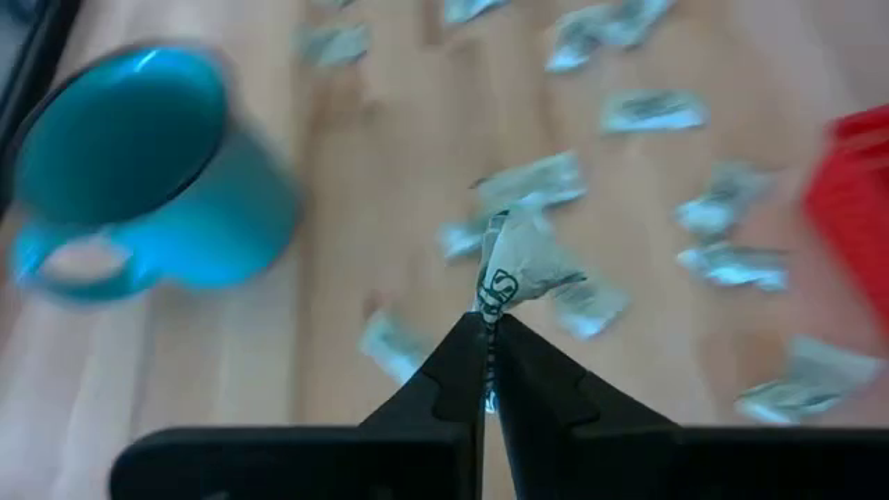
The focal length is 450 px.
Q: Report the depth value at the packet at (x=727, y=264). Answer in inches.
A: 9.1 in
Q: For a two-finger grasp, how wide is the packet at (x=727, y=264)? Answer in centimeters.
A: 2.2 cm
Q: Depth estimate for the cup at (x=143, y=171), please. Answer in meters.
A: 0.258 m
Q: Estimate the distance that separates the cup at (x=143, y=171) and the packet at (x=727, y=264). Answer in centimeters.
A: 32.7 cm
